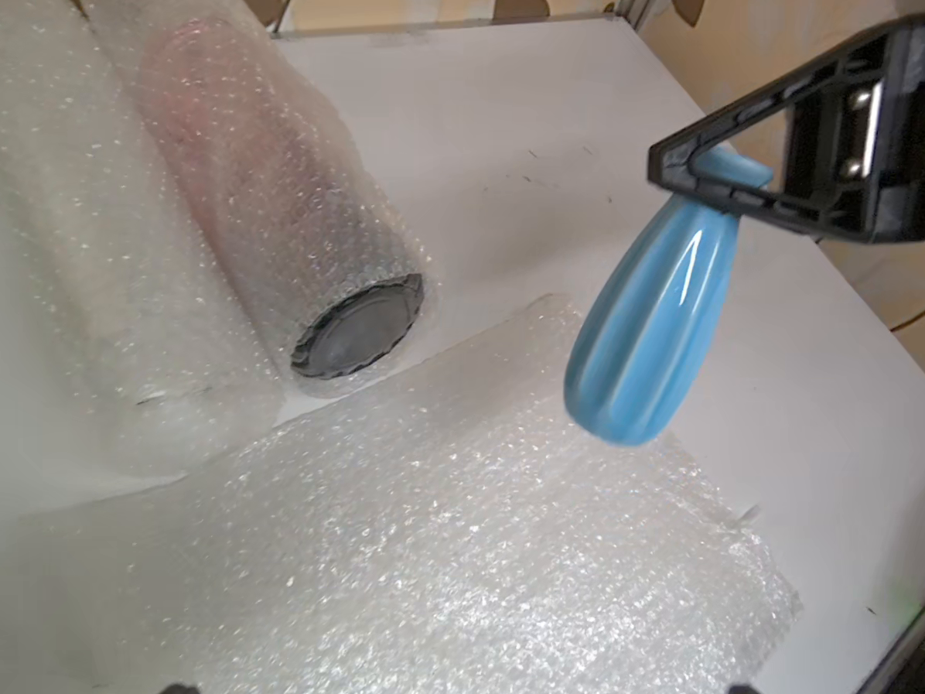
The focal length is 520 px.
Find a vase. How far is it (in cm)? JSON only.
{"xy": [643, 336], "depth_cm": 23.3}
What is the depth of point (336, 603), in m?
0.30
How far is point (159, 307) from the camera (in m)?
0.26
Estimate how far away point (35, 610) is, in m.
0.26
